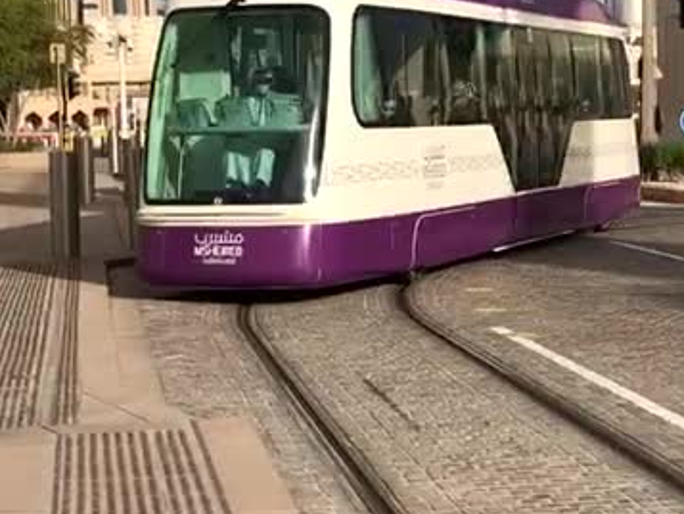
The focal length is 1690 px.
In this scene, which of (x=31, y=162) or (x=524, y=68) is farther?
(x=31, y=162)

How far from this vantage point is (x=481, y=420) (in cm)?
951

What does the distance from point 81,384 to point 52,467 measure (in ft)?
8.96

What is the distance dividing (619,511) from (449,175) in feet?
31.9

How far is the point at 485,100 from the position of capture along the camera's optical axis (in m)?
17.9

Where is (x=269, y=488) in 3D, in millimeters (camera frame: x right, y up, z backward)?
(-330, -1049, -7733)

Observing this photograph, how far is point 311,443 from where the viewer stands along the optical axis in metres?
9.07

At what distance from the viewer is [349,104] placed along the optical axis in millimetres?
15016

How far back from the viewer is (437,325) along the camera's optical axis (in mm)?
13561

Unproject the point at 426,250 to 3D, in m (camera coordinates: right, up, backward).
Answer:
(0.83, 0.07, -16.57)

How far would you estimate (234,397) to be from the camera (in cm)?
1055

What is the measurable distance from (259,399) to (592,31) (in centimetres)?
1317

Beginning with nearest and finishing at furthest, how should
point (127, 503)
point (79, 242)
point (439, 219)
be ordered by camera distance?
point (127, 503), point (439, 219), point (79, 242)

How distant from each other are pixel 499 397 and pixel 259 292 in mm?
6677

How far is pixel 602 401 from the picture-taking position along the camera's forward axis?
32.6ft

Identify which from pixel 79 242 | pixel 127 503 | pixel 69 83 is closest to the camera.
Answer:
pixel 127 503

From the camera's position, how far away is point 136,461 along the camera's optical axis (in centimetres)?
849

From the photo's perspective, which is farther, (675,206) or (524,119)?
(675,206)

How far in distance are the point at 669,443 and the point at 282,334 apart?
5290 millimetres

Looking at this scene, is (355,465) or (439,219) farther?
(439,219)

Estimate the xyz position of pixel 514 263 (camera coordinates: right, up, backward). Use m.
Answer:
(1.94, -0.08, -18.98)

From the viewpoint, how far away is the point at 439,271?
1810cm

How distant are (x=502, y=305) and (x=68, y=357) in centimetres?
433
